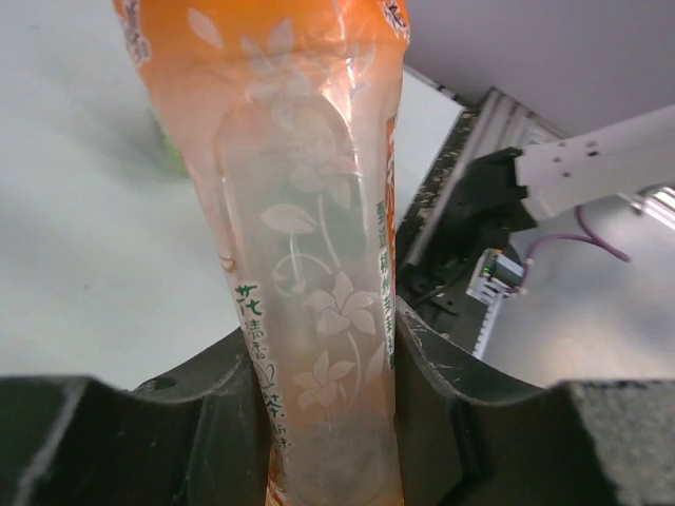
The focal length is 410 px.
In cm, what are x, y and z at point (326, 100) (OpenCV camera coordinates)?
(-0.3, -2.8, 7.3)

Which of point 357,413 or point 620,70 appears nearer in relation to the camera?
point 357,413

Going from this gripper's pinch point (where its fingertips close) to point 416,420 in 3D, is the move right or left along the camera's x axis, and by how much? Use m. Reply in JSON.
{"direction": "right", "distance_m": 0.018}

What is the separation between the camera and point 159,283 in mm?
431

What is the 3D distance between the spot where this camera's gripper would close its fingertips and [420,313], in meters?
0.356

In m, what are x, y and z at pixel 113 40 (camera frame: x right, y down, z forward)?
(-0.297, -0.281, 0.531)

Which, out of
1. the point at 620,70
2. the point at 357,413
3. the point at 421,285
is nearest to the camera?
the point at 357,413

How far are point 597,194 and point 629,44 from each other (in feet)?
1.080

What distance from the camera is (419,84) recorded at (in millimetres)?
646

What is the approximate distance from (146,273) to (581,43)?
0.650 m

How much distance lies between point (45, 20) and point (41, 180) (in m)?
0.235

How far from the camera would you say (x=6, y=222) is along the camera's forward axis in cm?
41.5

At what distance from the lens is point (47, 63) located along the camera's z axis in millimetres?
495

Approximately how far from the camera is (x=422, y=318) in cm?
48.7

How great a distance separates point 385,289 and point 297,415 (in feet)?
0.123

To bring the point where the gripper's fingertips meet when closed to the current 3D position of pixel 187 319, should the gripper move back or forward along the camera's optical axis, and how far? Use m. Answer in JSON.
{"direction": "forward", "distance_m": 0.275}

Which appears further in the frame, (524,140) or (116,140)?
(524,140)

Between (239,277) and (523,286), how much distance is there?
0.528 meters

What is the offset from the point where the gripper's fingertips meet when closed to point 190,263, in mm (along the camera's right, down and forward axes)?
(-162, -10, 298)

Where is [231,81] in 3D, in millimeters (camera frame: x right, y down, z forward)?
(-19, -30, 71)

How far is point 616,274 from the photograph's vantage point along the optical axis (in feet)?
1.956

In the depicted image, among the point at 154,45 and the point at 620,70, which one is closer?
the point at 154,45

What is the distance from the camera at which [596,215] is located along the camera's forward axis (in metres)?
0.631

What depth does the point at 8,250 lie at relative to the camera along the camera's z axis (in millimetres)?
405

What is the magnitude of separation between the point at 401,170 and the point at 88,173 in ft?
1.264

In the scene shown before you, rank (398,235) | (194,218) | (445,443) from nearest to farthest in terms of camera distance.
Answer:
(445,443) → (194,218) → (398,235)

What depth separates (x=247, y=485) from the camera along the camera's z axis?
85mm
